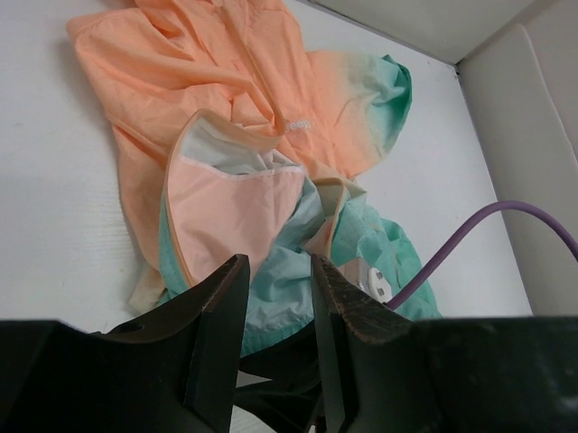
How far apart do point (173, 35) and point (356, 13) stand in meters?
0.437

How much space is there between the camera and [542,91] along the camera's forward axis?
29.65 inches

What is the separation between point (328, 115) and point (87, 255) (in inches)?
15.21

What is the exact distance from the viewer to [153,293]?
0.321 meters

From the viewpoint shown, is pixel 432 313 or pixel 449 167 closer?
pixel 432 313

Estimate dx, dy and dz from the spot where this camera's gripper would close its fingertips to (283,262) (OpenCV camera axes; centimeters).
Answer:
(-0.4, 2.8, 24.2)

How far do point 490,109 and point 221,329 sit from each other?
0.947m

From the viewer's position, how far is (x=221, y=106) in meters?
0.398

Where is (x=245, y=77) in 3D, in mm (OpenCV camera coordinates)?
(-55, -172, 419)

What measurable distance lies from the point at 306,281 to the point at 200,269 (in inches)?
4.84

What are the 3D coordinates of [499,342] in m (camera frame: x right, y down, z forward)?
(0.020, 0.011, 0.033)

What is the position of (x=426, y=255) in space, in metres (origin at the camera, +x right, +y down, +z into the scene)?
(0.223, 0.056, 0.583)

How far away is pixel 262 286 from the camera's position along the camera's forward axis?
15.36 inches

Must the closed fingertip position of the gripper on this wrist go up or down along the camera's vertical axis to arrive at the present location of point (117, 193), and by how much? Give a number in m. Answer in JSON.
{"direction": "up", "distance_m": 0.044}

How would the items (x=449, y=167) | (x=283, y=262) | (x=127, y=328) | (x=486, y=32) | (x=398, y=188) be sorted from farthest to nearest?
(x=486, y=32), (x=449, y=167), (x=398, y=188), (x=283, y=262), (x=127, y=328)

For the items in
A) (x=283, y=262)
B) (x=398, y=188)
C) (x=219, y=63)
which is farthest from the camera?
(x=398, y=188)

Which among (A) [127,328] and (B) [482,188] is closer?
(A) [127,328]

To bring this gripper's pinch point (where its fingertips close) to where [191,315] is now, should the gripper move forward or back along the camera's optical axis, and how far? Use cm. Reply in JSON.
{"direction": "back", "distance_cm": 6.8}

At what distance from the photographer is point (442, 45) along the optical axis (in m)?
0.827

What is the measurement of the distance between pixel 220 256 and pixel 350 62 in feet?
1.397

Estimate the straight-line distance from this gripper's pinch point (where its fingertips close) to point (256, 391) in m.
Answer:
0.201

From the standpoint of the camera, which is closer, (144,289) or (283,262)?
(144,289)

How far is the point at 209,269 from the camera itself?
346 mm

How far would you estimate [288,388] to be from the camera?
0.286 meters

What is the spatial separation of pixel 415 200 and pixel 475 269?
186mm

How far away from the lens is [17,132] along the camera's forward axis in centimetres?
31.6

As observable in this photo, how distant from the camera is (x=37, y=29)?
350 mm
